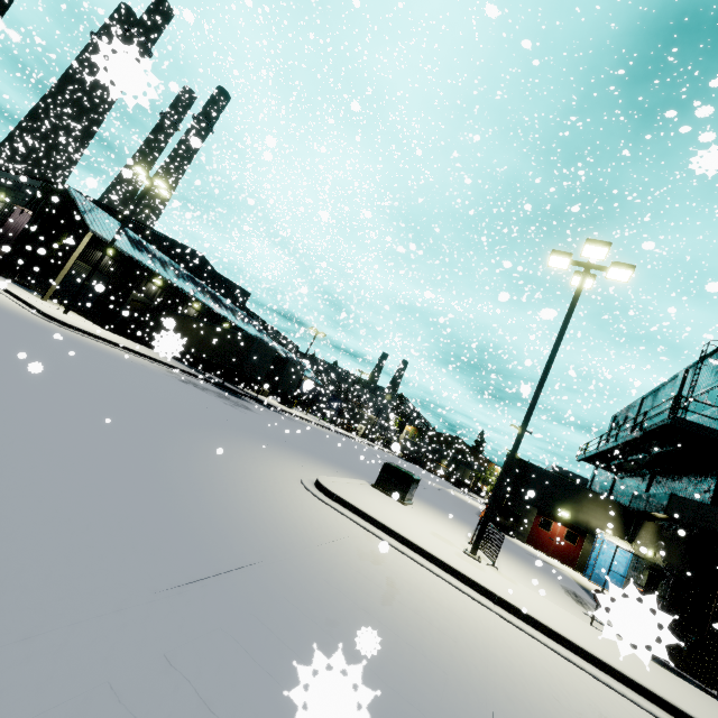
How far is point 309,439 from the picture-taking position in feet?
74.1

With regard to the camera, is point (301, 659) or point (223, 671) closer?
point (223, 671)

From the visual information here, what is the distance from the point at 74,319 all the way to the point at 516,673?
83.9 feet

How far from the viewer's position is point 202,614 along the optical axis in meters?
3.21

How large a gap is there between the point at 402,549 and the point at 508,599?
2.38 m

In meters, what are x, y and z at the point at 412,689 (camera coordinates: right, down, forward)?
(0.54, 3.33, 3.62)

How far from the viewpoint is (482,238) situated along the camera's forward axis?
6.97 meters

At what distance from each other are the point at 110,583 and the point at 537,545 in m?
27.0

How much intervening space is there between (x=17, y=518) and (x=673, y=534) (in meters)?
24.6

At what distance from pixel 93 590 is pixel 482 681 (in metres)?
4.52

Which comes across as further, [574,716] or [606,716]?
[606,716]

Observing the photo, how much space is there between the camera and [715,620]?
14312 millimetres

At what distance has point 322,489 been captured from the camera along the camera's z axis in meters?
9.77

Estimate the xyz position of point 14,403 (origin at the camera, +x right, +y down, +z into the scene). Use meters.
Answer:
(-5.49, 0.70, 5.71)

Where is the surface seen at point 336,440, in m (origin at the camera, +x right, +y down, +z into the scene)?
(-2.14, 7.56, 33.38)

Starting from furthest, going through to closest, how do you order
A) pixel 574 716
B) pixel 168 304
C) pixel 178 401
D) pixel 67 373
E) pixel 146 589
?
1. pixel 168 304
2. pixel 178 401
3. pixel 67 373
4. pixel 574 716
5. pixel 146 589

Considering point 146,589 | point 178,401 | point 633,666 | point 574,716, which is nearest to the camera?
point 146,589

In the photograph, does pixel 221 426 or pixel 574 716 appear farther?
pixel 221 426

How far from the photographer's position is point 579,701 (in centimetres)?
523

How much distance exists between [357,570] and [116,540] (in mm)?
3740

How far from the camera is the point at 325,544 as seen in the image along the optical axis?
6.39 m

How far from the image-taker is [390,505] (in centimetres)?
1193

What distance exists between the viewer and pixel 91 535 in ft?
11.6
